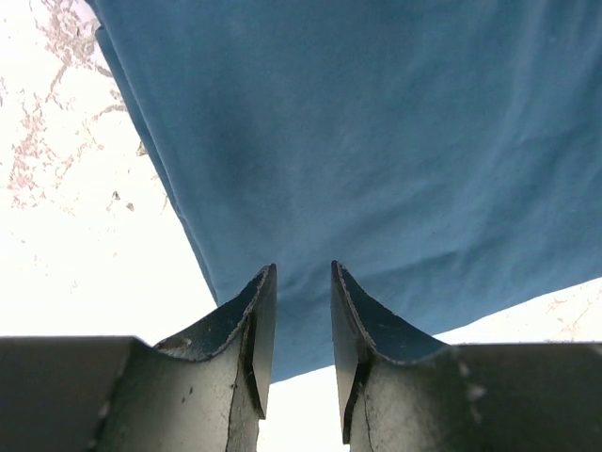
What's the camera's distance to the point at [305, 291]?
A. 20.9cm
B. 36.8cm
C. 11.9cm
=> A.
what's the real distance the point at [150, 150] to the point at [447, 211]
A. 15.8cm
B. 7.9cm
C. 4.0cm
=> A.
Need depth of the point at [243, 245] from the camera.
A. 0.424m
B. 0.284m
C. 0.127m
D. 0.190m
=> D.
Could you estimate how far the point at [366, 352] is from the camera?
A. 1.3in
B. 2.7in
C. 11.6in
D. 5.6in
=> B.
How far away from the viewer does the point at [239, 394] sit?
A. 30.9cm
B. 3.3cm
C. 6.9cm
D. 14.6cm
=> C.
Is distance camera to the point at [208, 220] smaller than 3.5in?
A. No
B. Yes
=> A.
